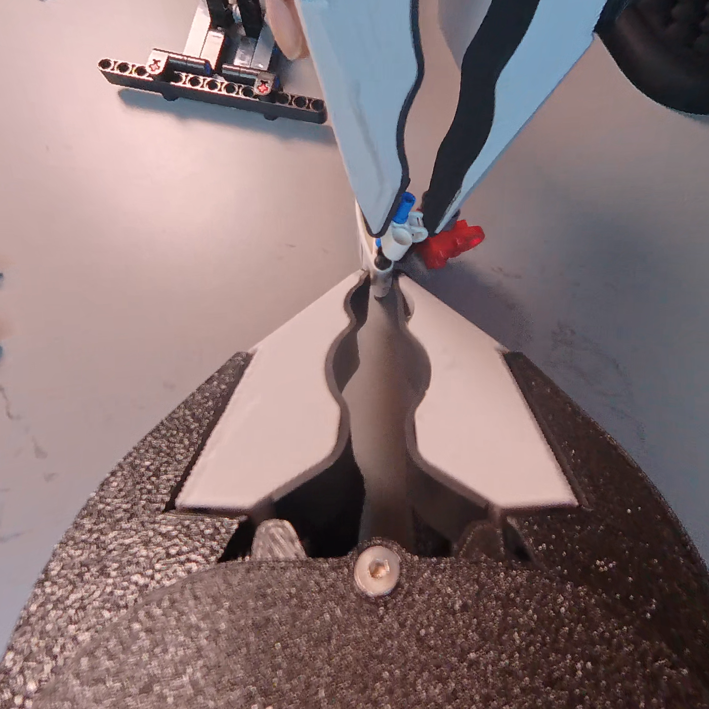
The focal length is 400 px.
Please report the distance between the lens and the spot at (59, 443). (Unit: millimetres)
154
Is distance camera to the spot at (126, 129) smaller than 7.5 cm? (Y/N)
N
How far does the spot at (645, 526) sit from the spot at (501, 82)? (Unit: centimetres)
9
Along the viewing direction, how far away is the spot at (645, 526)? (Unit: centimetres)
6
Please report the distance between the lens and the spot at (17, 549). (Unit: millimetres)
147
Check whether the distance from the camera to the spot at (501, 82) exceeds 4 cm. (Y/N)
Y
